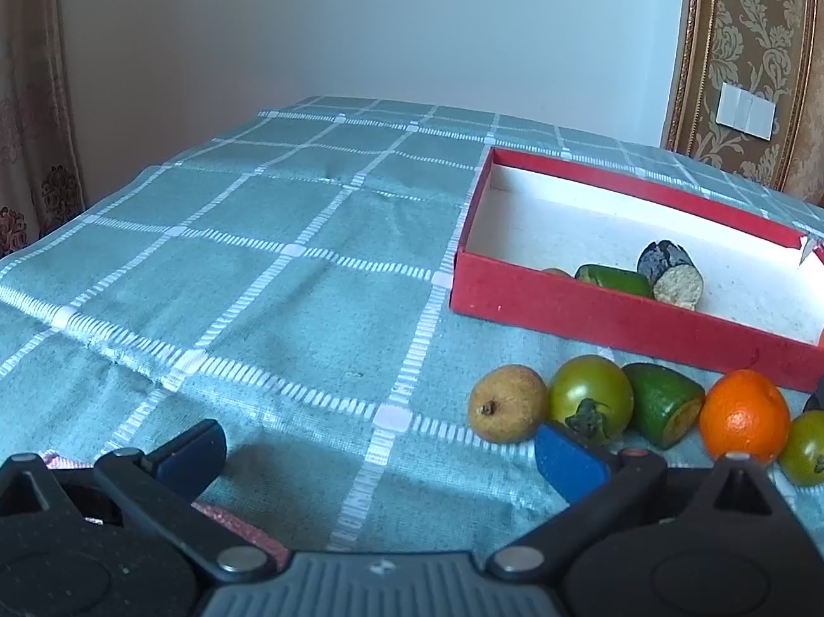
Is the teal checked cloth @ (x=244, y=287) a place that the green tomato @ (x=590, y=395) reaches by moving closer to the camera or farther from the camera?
Farther.
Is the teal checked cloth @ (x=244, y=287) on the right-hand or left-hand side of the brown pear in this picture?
Left.
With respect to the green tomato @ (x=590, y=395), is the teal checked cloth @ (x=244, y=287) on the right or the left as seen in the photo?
Left.
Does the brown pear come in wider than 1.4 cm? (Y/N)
Y.
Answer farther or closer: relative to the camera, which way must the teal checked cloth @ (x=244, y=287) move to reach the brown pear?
Closer.
